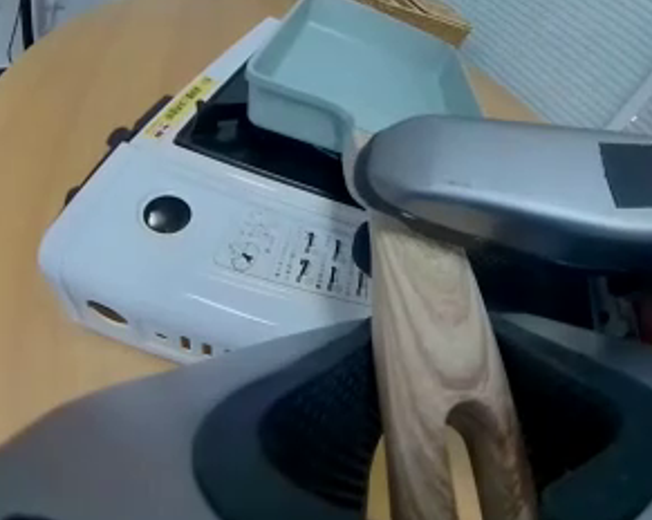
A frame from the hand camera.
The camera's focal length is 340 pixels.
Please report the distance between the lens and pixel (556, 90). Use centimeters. 60.5 centimeters, roughly.
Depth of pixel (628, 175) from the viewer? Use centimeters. It's roughly 5.6 centimeters from the lens.
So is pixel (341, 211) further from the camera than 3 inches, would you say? yes
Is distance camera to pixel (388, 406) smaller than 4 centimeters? no
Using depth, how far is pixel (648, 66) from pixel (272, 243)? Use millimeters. I get 801 millimeters.
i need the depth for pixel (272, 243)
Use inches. 6.9 inches.
